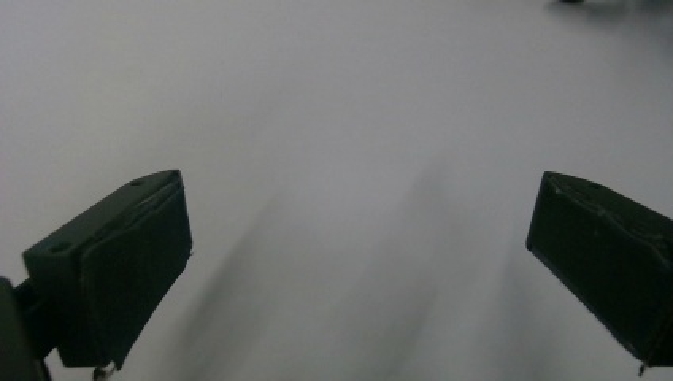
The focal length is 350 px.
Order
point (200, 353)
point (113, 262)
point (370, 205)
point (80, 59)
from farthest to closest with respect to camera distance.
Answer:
point (80, 59), point (370, 205), point (200, 353), point (113, 262)

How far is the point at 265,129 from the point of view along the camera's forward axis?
14.6 centimetres

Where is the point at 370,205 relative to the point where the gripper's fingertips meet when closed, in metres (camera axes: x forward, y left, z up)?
(0.023, -0.003, -0.004)

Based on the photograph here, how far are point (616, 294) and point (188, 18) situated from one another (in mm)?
198

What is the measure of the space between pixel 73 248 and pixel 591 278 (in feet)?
0.322

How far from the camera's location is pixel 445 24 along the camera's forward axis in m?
0.178

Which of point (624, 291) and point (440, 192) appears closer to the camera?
point (624, 291)

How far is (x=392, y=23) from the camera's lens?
176 millimetres

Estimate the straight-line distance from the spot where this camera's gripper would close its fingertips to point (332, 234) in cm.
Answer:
2.5

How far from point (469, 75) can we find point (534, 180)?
2.28 inches

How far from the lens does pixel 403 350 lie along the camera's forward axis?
0.370 ft

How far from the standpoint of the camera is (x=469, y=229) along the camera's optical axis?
132 millimetres

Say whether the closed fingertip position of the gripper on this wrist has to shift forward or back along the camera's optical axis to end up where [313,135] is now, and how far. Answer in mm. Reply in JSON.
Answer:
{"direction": "forward", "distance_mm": 35}

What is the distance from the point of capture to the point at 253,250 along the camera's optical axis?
0.124 metres

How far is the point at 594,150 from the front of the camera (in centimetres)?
15.1

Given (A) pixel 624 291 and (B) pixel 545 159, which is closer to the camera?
(A) pixel 624 291

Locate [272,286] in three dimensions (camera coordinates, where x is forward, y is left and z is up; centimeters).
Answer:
(11.9, 2.2, -3.3)

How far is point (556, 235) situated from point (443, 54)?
0.117 metres

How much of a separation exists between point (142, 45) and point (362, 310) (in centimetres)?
15.7

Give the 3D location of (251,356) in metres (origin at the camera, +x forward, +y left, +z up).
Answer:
(0.110, 0.027, -0.053)

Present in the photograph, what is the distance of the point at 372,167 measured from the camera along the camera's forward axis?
0.142 metres

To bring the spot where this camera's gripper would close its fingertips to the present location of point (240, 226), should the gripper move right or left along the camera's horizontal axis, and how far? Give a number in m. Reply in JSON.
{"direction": "left", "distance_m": 0.046}

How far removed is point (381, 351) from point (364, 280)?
24 millimetres

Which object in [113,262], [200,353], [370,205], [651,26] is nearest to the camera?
[113,262]

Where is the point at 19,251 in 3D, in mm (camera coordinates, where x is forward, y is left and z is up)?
(119, 110, -21)

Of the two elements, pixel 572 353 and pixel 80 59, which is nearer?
pixel 572 353

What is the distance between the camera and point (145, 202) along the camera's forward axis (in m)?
0.073
